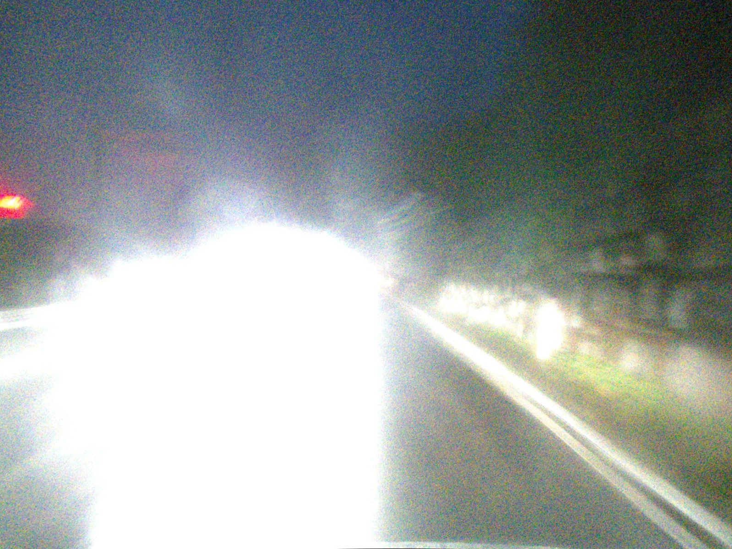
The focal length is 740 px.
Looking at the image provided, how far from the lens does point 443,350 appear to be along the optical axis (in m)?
14.4

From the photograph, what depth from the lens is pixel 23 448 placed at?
6393 mm

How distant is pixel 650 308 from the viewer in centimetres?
863

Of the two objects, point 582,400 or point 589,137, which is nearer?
point 582,400

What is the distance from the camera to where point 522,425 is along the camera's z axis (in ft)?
24.4

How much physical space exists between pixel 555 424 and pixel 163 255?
1998 cm

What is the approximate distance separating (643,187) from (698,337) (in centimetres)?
271

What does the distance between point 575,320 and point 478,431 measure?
489cm

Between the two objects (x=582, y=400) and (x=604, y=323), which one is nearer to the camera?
(x=582, y=400)

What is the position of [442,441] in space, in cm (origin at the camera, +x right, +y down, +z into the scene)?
(71, 147, 680)

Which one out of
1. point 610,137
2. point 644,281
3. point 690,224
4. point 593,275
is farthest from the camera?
point 610,137

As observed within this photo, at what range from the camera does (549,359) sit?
11.2 meters

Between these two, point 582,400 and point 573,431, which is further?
point 582,400

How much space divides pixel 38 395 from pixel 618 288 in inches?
299

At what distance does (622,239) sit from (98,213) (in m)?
27.0

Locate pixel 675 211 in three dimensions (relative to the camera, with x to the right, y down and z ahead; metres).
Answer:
(3.60, -0.70, 8.42)

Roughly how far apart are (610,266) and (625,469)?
521 centimetres

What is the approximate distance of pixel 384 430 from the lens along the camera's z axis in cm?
727

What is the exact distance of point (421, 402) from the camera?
8646mm

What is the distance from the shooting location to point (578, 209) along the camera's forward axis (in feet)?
40.7

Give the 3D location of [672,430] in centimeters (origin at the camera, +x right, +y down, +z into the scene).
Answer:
(272, 132, 646)

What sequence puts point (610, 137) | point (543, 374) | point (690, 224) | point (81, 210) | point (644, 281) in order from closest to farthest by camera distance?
point (690, 224)
point (644, 281)
point (543, 374)
point (610, 137)
point (81, 210)

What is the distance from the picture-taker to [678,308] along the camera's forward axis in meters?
7.91
